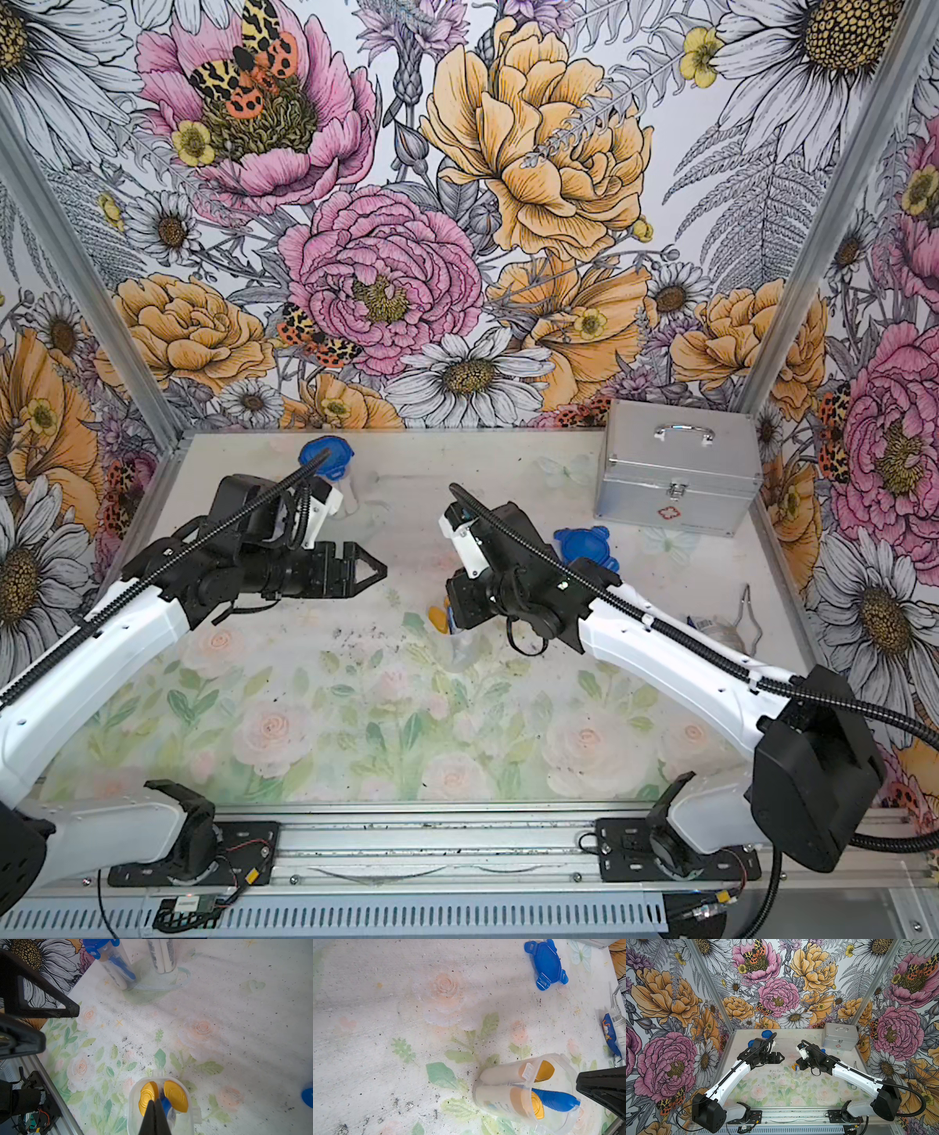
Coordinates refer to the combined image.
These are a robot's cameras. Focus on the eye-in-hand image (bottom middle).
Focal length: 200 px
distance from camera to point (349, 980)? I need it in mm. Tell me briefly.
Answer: The z-distance from the camera to point (349, 980) is 270 mm.
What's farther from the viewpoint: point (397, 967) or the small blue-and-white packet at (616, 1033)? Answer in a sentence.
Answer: Seen from the camera, of point (397, 967) and the small blue-and-white packet at (616, 1033) the further one is the small blue-and-white packet at (616, 1033).
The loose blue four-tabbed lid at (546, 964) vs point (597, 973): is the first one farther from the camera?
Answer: no
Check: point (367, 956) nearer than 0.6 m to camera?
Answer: yes
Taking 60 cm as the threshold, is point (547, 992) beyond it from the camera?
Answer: no
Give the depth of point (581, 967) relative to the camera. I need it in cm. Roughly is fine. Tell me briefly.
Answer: The distance from the camera to point (581, 967) is 49 cm.
